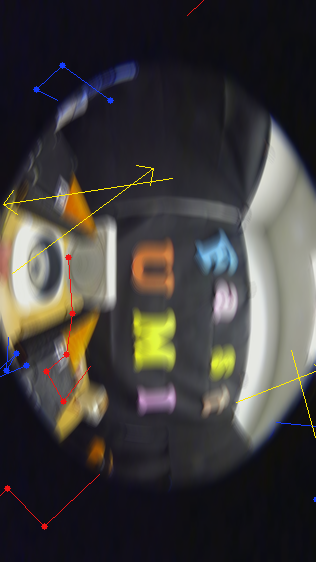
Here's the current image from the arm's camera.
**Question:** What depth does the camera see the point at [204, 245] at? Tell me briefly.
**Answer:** 91.6 centimeters or so.

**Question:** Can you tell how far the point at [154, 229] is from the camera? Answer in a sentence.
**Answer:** The point at [154, 229] sits about 90.1 centimeters away.

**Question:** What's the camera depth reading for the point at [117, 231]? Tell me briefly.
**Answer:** Roughly 89.4 centimeters.

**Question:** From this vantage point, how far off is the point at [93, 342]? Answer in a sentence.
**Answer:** The camera is 76.2 centimeters from the point at [93, 342].

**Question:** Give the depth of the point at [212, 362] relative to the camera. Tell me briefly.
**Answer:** About 76.4 centimeters from the camera.

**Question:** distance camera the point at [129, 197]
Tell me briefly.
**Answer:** Around 80.7 centimeters.

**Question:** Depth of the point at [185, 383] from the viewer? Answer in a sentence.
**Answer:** The point at [185, 383] sits about 73.7 centimeters away.

